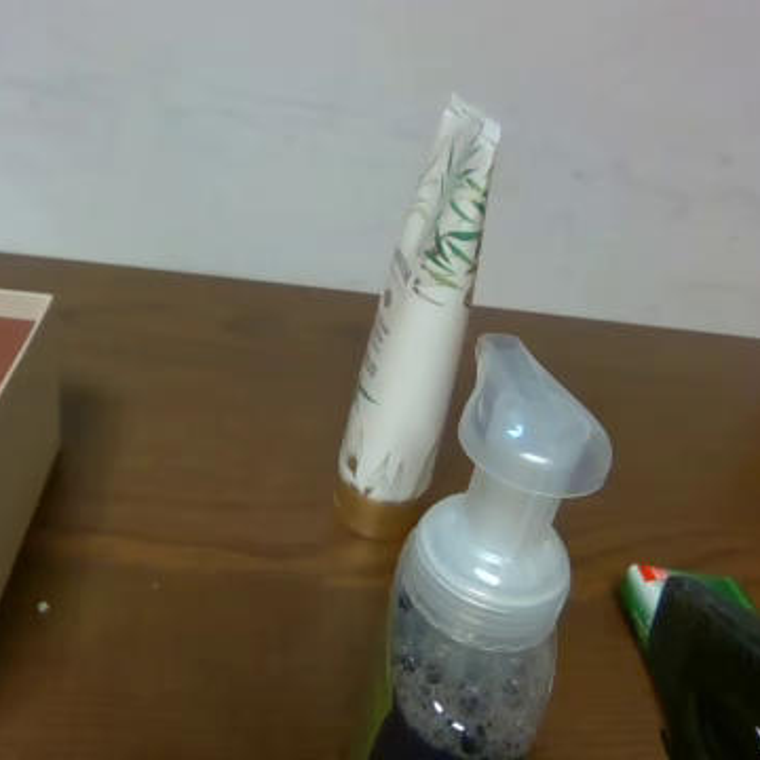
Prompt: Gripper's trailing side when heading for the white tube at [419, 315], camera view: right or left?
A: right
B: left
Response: B

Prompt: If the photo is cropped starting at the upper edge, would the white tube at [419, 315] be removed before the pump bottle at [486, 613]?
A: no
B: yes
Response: B

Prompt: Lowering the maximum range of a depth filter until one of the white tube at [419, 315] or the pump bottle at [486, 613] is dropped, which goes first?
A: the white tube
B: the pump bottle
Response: A

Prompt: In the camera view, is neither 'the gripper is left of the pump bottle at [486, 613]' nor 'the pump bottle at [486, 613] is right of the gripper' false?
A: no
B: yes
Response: B

